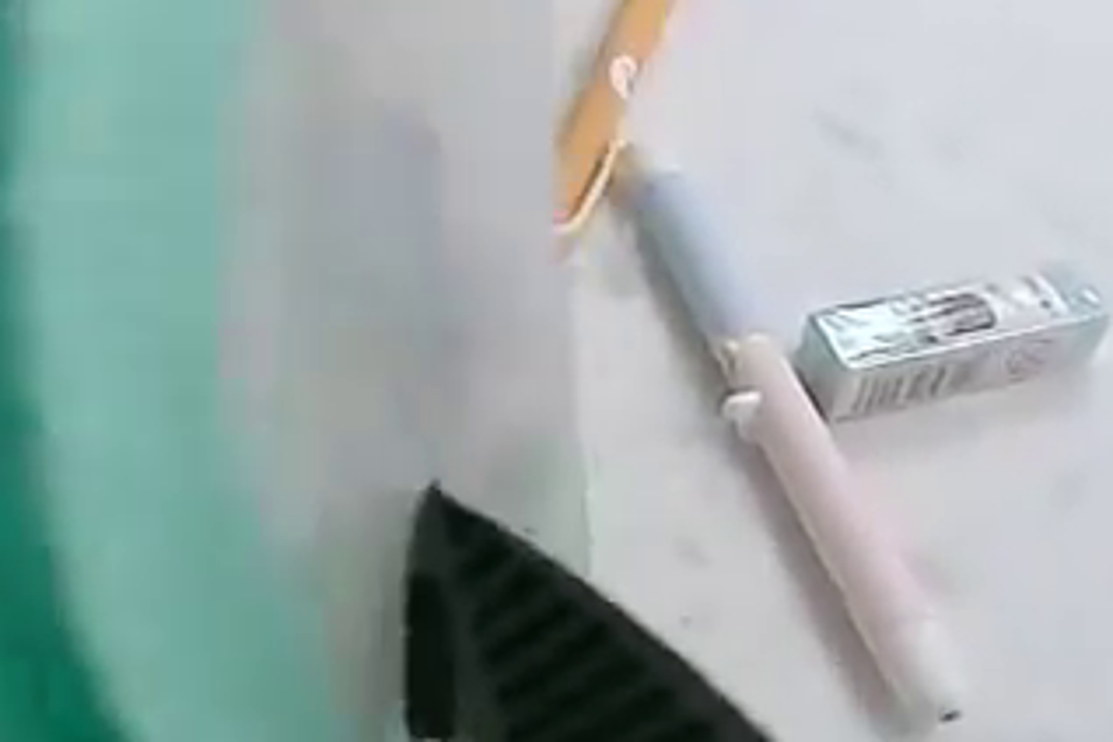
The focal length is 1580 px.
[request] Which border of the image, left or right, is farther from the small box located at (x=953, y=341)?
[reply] left
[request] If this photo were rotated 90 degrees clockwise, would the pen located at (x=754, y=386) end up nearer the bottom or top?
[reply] bottom
